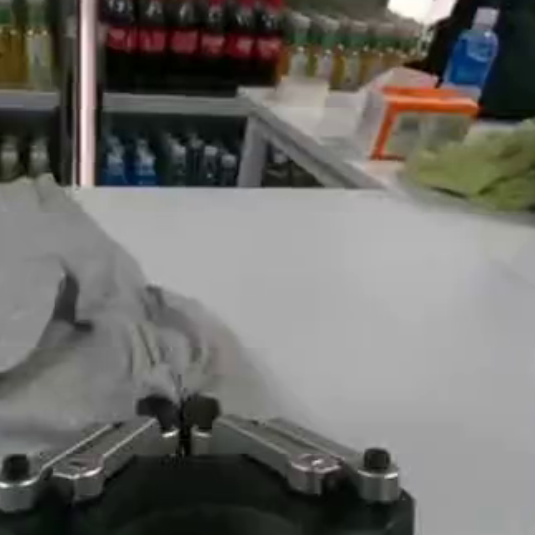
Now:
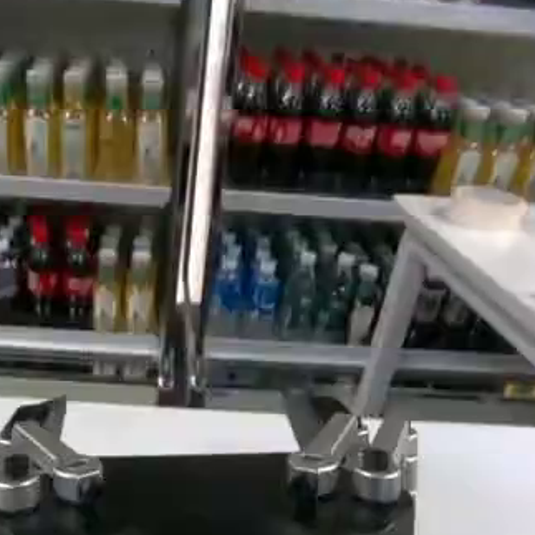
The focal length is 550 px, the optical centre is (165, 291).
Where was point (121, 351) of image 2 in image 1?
hidden
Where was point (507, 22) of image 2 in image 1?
out of view
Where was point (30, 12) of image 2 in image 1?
out of view
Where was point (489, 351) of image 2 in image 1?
hidden
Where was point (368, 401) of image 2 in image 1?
hidden
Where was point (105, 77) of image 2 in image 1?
out of view
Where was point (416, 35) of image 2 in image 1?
out of view
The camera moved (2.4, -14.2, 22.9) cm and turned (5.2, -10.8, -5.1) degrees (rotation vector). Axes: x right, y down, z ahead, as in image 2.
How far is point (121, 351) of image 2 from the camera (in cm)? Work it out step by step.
In image 1: hidden, so can't triangulate
Depth ≈ 111.8 cm
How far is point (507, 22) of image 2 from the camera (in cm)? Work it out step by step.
In image 1: out of view, so can't triangulate
Depth ≈ 95.0 cm
